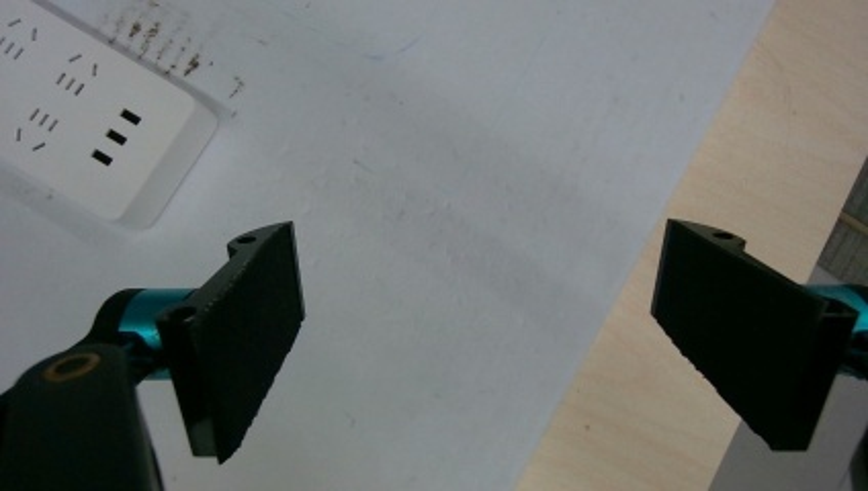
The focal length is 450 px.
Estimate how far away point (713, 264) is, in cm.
8.6
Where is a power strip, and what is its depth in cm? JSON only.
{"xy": [82, 131], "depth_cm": 25.2}
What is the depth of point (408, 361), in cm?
27.0
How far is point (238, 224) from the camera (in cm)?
27.7
